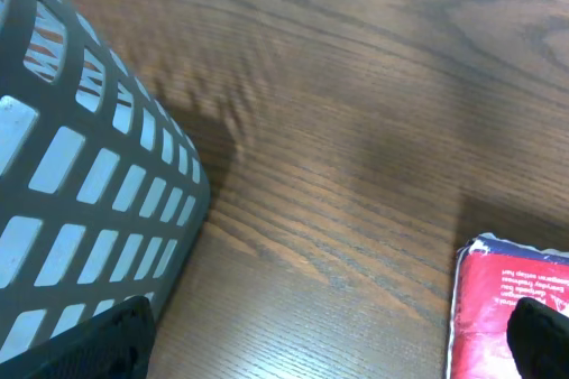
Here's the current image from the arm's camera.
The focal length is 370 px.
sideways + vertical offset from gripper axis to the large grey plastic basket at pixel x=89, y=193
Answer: 101 millimetres to the left / 4 millimetres up
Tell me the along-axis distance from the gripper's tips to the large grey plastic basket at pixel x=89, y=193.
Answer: 65 millimetres
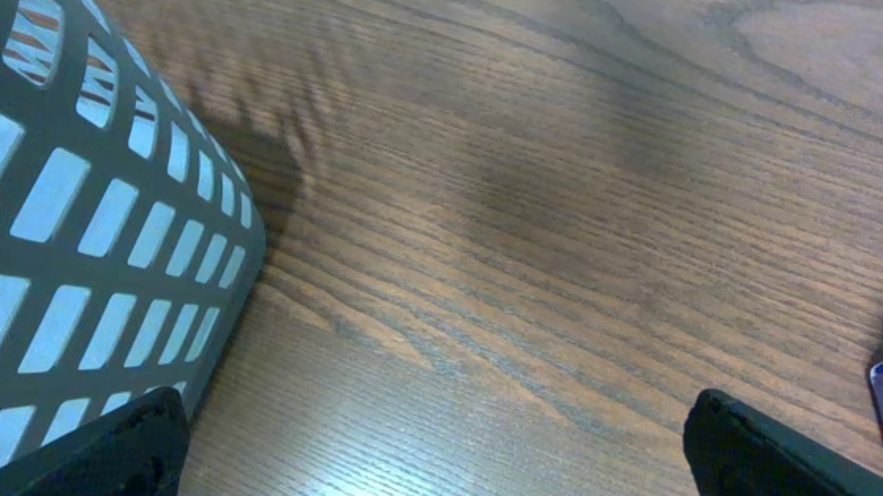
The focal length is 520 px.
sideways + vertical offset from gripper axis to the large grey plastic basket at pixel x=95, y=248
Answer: 101 millimetres to the left / 2 millimetres up
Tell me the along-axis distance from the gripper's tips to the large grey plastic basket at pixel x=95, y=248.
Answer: 65 millimetres
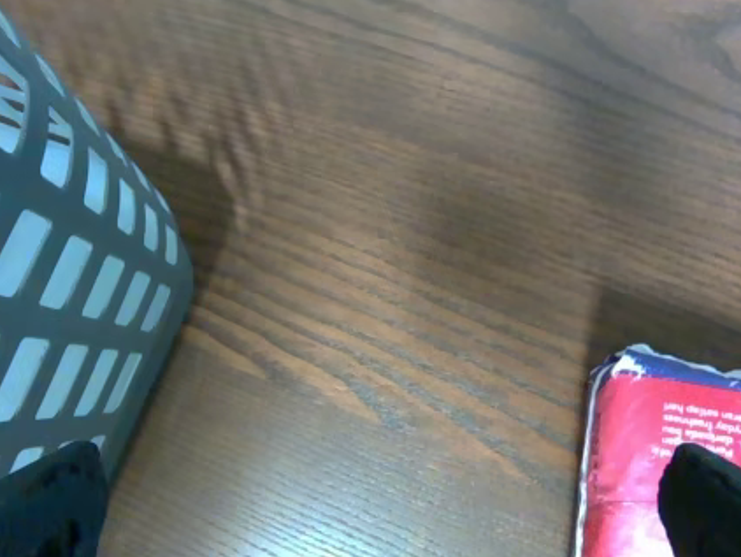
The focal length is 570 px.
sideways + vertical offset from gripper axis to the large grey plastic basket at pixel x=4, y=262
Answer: 99 millimetres to the left / 9 millimetres up
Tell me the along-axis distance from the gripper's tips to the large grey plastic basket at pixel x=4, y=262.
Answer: 65 millimetres
